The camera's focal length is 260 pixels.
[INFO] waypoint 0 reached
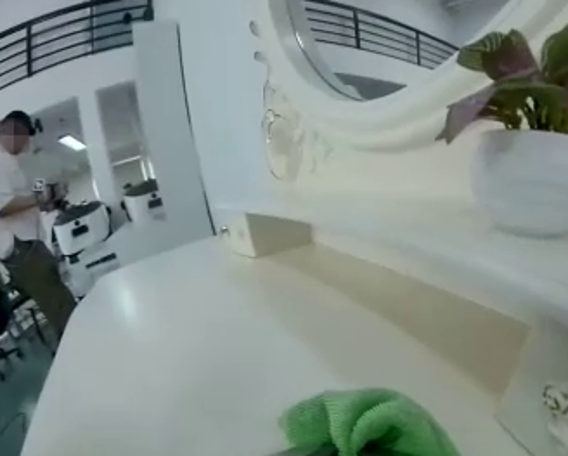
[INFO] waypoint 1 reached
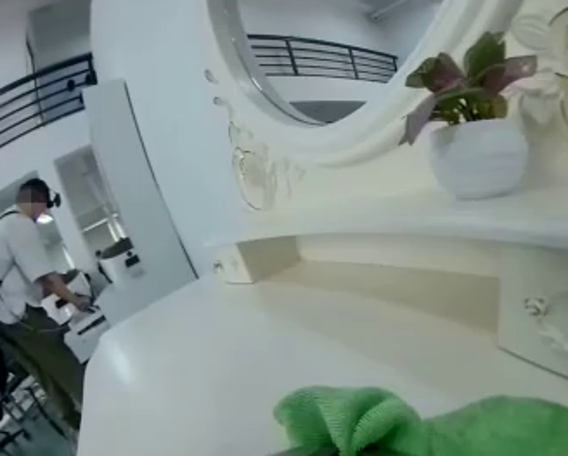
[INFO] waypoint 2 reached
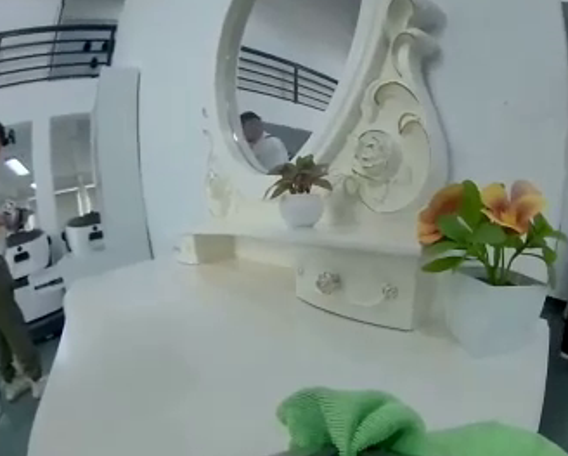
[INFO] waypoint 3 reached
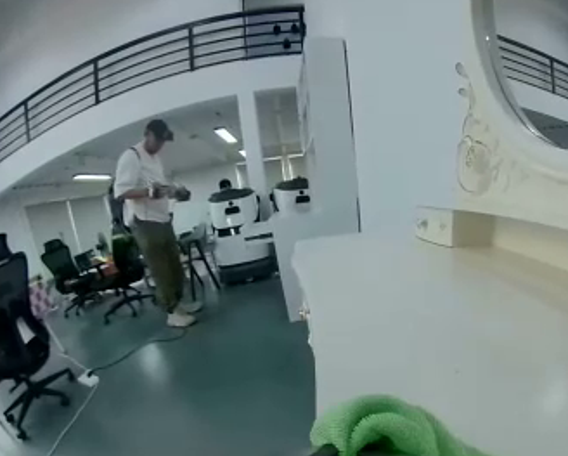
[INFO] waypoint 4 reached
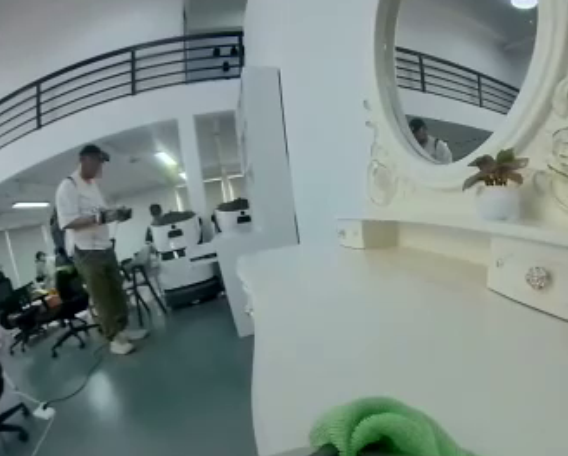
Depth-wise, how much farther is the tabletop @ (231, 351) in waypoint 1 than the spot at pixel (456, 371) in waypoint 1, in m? 0.134 m
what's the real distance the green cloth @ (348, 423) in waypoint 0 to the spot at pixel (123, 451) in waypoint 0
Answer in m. 0.151 m
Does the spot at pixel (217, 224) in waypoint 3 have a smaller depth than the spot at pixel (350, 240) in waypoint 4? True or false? False
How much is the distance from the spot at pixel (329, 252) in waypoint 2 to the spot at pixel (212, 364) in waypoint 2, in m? 0.159 m
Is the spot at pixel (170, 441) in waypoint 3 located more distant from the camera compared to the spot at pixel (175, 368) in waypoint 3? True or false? False
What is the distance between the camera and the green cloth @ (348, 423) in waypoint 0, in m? 0.078 m
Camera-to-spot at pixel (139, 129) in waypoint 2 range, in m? 1.768 m
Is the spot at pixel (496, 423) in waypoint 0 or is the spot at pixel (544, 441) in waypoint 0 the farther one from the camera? The spot at pixel (496, 423) in waypoint 0
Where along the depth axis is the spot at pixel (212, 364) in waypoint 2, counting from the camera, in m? 0.210 m
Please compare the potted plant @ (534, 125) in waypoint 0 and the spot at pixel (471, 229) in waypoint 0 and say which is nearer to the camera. The potted plant @ (534, 125) in waypoint 0
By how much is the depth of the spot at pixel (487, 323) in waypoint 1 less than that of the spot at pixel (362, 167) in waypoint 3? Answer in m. 1.450 m
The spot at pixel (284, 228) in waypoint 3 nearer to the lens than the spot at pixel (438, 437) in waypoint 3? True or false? False
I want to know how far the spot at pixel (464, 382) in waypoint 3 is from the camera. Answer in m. 0.123 m
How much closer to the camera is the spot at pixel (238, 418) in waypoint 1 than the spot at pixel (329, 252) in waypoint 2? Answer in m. 0.121 m
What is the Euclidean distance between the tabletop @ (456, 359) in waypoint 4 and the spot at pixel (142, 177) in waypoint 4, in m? 4.818 m
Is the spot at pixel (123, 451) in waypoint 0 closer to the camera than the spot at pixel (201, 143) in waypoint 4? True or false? True
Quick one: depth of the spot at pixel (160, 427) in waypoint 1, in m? 0.171 m
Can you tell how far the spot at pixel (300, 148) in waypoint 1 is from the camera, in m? 0.392 m
